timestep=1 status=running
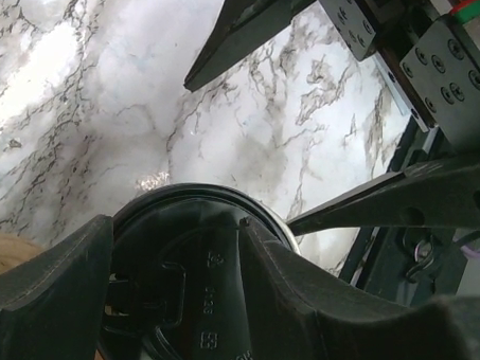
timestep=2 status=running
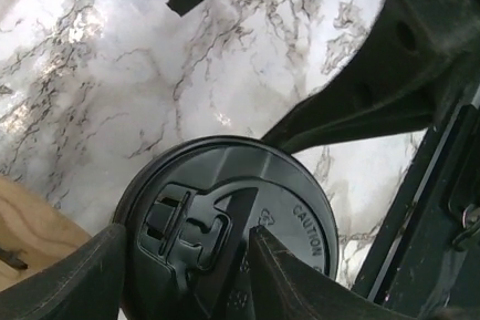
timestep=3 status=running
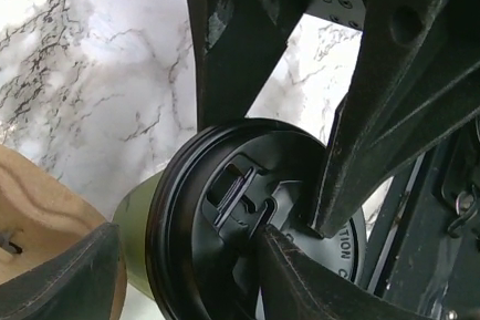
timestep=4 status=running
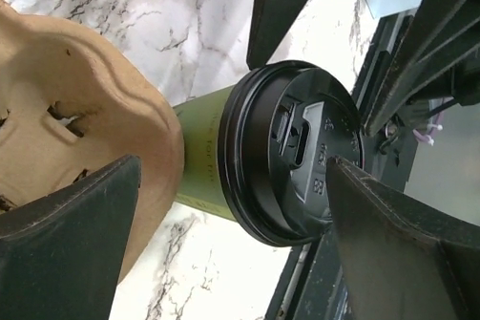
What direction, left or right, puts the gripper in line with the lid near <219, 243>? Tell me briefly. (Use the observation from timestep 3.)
It's right for the lid near <219, 243>.
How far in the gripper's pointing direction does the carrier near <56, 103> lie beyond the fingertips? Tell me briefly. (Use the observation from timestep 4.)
The carrier near <56, 103>: 0.039 m.
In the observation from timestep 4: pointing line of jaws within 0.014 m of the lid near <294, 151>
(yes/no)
no
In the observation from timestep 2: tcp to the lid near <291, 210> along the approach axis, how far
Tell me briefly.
0.015 m.
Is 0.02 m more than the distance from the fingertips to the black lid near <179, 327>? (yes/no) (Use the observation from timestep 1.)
no
